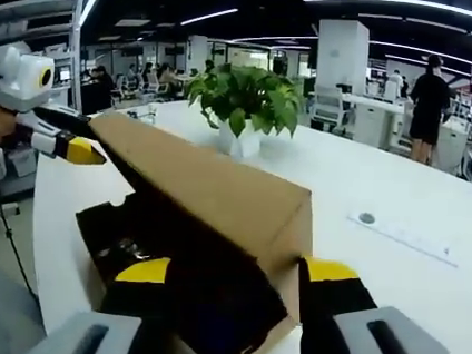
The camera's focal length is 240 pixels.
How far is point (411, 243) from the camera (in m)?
0.353
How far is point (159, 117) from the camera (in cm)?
125.8
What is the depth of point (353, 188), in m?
0.576
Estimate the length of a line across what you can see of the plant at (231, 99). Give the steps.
Real size ~ 34.3 cm
Opposite edges: (187, 96), (298, 106)
Size in pixels = sqrt((298 - 187)**2 + (106 - 96)**2) = 111 px
